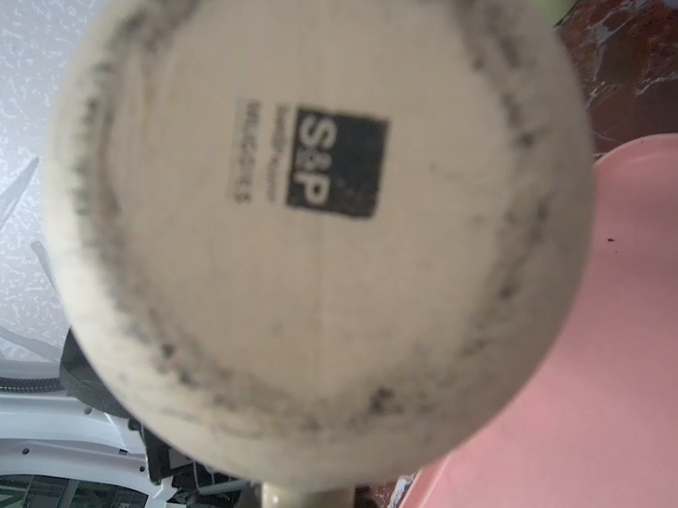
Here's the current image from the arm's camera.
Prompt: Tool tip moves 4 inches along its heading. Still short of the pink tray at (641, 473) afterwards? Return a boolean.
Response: False

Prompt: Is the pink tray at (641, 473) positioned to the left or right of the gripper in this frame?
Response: Right

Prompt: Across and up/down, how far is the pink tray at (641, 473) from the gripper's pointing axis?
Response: Right by 7.1 inches, down by 3.3 inches

